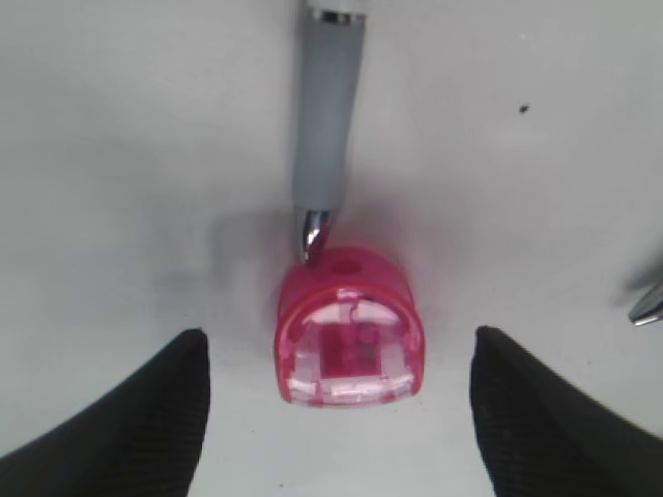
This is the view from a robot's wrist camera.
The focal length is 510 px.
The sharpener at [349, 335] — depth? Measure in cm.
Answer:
Around 11.6 cm
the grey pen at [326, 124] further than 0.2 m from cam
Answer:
No
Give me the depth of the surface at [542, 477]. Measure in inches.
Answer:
Around 3.3 in
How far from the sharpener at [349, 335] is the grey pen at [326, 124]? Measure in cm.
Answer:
Around 4.8 cm
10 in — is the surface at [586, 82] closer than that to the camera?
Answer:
Yes
